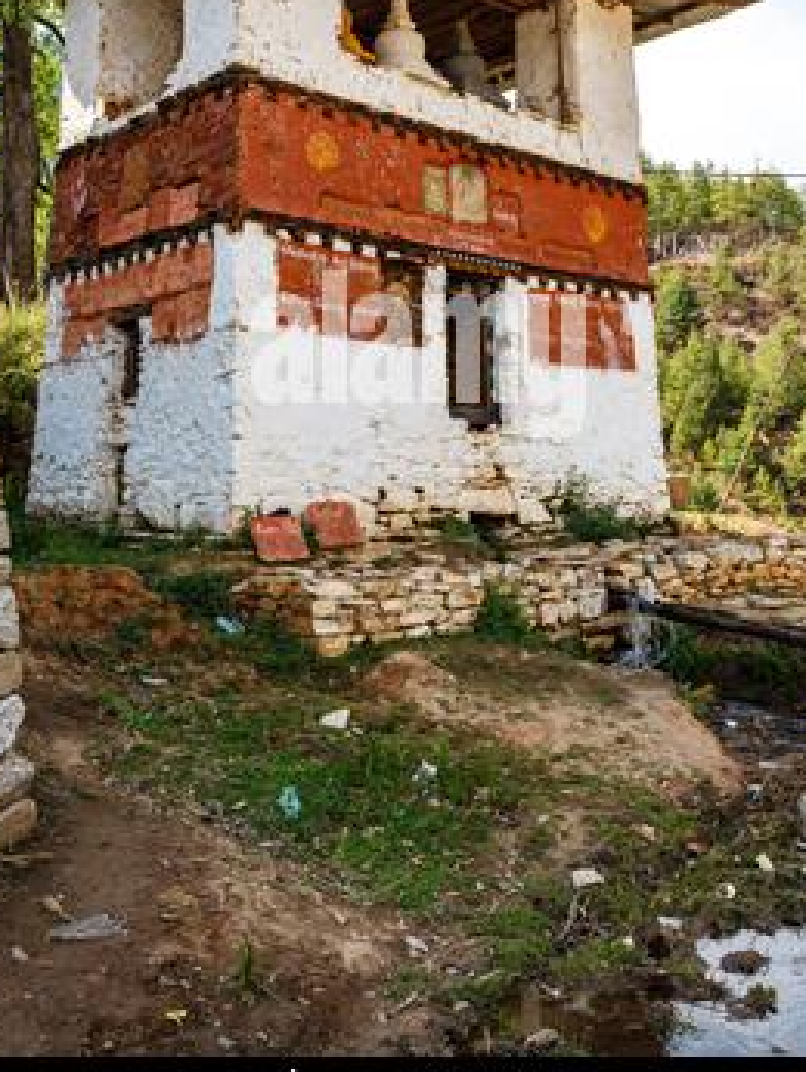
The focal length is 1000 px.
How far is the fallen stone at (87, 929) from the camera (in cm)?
396.3
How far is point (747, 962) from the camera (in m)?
4.44
